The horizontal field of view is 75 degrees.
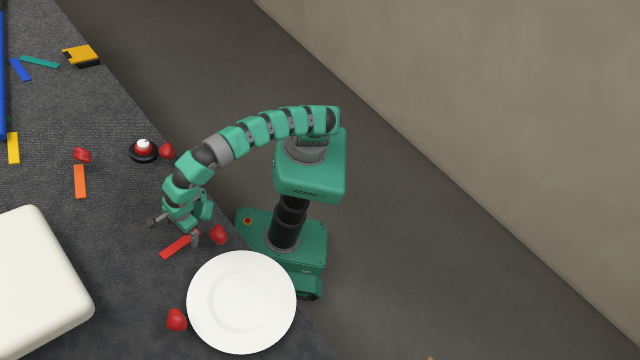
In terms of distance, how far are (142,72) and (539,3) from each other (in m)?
2.64

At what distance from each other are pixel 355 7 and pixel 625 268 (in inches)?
99.46

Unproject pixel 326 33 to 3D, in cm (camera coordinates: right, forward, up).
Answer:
(5.5, 357.0, 124.2)

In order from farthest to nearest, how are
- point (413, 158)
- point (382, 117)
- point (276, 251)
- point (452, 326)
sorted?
point (382, 117) > point (413, 158) > point (452, 326) > point (276, 251)

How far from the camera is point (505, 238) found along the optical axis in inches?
116.73

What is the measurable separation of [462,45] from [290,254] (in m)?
1.74

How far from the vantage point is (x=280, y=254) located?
7.114 ft

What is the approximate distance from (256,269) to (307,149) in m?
0.50

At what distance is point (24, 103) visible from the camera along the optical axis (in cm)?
160.6

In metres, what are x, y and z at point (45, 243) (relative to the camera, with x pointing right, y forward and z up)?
(-0.754, 1.157, -0.175)

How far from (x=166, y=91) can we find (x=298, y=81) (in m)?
1.05

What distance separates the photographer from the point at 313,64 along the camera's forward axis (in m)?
3.71

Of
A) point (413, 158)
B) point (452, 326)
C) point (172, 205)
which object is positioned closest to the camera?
point (172, 205)

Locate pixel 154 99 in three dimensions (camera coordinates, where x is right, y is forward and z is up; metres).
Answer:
(-1.166, 2.967, 0.567)

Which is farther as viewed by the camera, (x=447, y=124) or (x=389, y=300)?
(x=447, y=124)

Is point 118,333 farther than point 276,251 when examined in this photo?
No

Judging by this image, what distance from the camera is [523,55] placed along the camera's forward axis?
247.0 cm

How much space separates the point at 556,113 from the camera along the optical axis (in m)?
2.46

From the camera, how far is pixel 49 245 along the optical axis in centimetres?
115.8

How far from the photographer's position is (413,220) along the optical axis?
9.375ft

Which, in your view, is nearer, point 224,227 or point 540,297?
point 224,227

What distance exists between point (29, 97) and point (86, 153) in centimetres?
44.2

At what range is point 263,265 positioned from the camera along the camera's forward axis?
1.41 m
